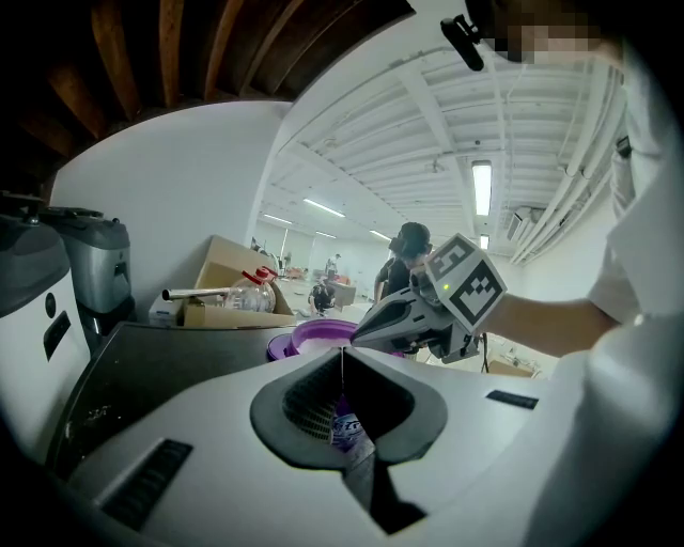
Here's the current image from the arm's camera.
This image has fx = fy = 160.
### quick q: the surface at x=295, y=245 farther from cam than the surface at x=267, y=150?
yes

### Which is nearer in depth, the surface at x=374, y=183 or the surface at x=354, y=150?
surface at x=354, y=150

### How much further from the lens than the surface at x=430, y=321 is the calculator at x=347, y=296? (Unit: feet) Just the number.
no calculator visible

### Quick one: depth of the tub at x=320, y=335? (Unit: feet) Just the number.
0.9

